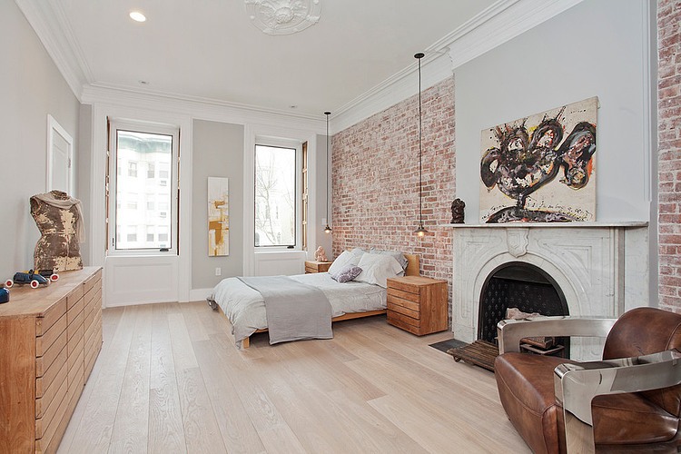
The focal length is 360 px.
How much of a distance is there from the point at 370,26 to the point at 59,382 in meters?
3.76

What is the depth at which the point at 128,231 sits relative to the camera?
215 inches

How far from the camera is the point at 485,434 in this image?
2.09 meters

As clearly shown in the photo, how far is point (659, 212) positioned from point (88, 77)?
245 inches

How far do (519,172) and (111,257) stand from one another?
17.8 feet

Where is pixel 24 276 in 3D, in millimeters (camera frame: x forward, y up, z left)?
(2459, -339, 2169)

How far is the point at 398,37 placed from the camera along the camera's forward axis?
377 cm

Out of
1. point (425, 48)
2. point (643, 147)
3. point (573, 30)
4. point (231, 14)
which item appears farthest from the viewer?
point (425, 48)

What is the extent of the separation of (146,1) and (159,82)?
75.3 inches

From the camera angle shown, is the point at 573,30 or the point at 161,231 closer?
the point at 573,30

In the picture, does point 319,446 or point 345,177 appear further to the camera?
point 345,177

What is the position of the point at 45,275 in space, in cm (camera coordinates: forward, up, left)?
(282, -38, 231)

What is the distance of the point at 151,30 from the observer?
3633 millimetres

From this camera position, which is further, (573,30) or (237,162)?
(237,162)

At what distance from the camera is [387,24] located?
3.53 m

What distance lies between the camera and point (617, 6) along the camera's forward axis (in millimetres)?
2572

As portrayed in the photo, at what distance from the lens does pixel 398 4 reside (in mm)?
3215

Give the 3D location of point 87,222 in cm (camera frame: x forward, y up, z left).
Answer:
(502, 6, 354)

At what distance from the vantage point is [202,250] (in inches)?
225

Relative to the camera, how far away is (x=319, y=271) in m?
5.94

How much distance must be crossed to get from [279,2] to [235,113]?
307 cm

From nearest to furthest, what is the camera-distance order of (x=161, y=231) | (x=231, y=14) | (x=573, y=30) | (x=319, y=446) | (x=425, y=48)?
(x=319, y=446)
(x=573, y=30)
(x=231, y=14)
(x=425, y=48)
(x=161, y=231)

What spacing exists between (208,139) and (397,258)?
3562 mm
